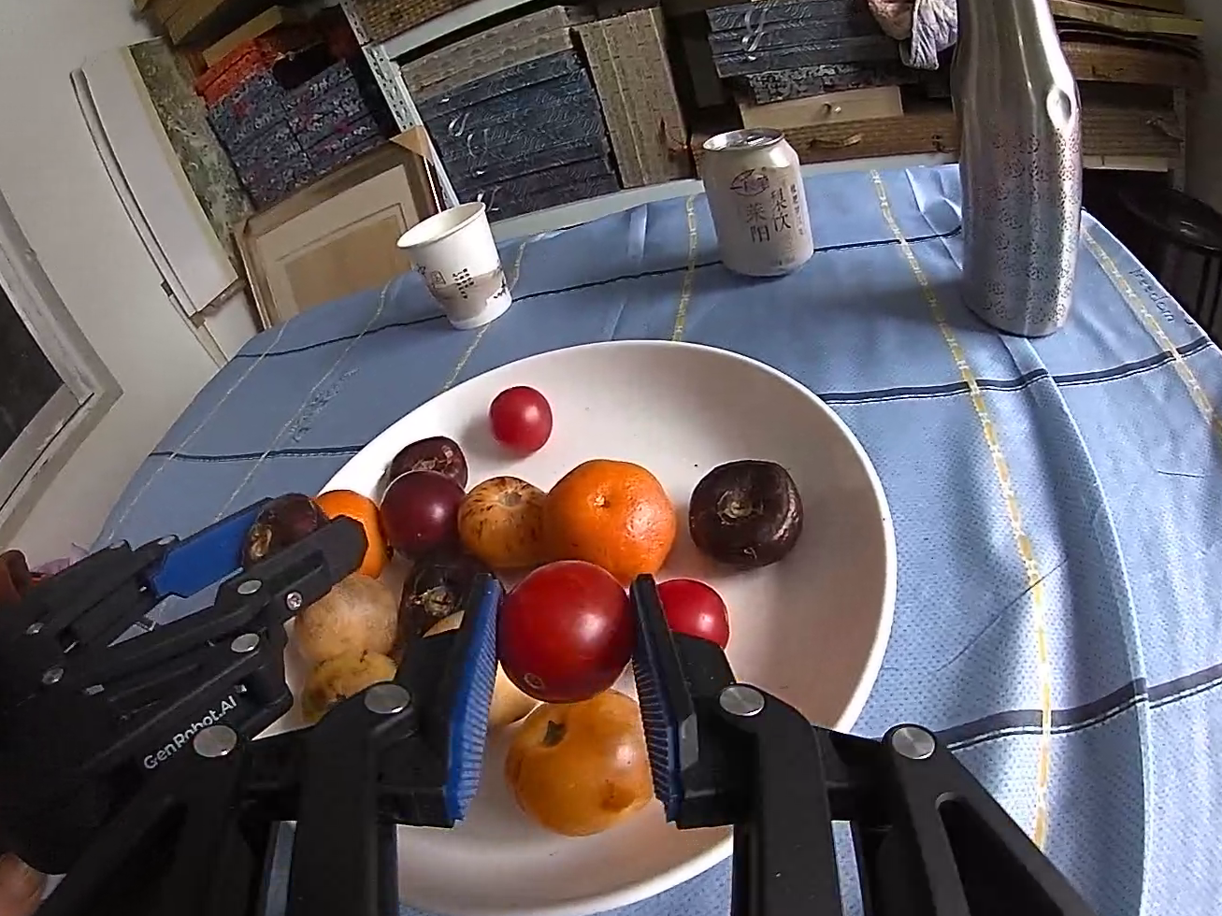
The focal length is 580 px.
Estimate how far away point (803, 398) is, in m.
0.211
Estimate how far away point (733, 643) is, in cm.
17.6
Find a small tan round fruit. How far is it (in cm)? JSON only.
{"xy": [575, 760], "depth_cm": 12.8}
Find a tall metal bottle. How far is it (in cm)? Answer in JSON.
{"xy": [1012, 216], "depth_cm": 20.4}
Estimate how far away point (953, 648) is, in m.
0.151
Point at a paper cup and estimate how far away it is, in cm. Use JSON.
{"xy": [451, 246], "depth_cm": 39.0}
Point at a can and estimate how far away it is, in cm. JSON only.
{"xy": [752, 169], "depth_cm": 30.2}
